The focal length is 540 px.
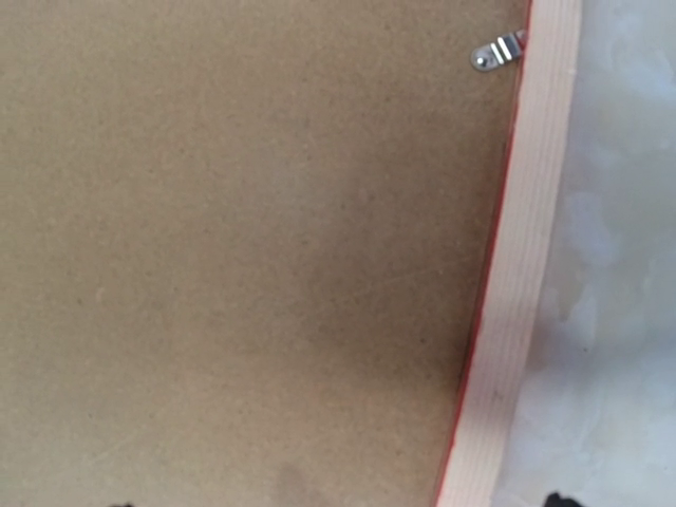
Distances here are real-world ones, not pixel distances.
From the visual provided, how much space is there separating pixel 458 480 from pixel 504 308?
2.02 inches

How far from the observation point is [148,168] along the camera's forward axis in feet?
0.557

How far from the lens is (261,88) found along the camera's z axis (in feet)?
0.544

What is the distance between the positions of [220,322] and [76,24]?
0.120m

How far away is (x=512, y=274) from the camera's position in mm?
146

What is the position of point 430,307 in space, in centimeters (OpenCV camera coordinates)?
(2.9, 1.6, 15.7)

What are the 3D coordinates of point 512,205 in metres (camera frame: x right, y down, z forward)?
(0.051, -0.014, 0.148)

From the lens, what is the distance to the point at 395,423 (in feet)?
0.513

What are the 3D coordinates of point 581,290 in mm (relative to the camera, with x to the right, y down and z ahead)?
(78, 12, 161)

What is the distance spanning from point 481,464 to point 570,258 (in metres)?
0.069

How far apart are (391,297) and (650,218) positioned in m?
0.089

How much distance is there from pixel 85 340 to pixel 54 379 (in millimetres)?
20

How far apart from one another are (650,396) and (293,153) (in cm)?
13.9

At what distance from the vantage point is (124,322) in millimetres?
169

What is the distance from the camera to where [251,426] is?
0.162 m

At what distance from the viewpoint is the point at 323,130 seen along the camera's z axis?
0.534 ft

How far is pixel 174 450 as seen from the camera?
16.5 cm

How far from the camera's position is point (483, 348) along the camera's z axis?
0.145 meters
